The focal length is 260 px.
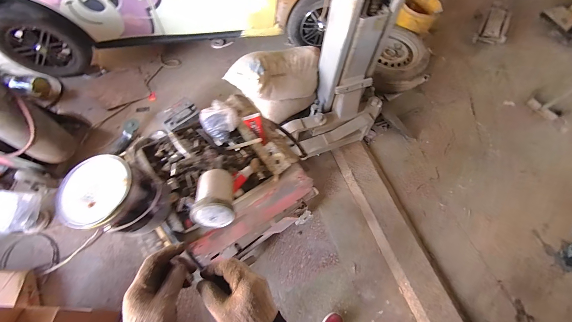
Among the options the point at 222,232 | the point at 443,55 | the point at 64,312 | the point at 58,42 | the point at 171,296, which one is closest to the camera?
the point at 171,296

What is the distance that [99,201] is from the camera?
535 mm

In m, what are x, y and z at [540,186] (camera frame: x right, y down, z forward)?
(1.730, 0.172, 1.747)

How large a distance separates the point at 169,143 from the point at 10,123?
1140 millimetres

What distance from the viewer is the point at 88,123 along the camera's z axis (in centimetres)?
178.9

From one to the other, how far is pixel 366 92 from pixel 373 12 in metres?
0.578

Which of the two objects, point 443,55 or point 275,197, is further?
point 443,55

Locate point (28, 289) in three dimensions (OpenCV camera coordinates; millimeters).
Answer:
(-1305, 649, 1304)

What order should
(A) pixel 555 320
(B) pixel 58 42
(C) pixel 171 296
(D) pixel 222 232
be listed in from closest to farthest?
(C) pixel 171 296
(D) pixel 222 232
(A) pixel 555 320
(B) pixel 58 42

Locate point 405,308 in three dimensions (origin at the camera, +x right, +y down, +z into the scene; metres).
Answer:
(0.643, 0.789, 1.382)

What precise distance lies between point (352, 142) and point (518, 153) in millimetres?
1250

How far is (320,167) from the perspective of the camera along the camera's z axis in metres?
1.716

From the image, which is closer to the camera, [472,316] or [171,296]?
[171,296]

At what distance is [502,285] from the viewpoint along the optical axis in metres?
1.457

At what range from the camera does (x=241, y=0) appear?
1.807 meters

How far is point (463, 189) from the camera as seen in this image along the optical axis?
170.8cm

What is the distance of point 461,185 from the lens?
5.626ft

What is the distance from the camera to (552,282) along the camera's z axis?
1448 mm

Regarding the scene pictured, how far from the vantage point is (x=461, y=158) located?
1.831 meters

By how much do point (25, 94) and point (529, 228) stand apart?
3409mm

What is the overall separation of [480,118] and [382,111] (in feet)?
2.583

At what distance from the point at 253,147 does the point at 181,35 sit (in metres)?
1.688

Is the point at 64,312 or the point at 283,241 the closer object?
the point at 64,312
